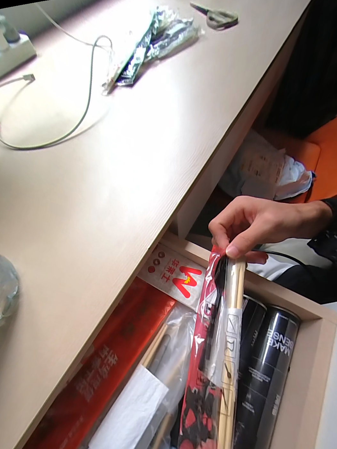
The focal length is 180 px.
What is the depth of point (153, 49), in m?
0.362
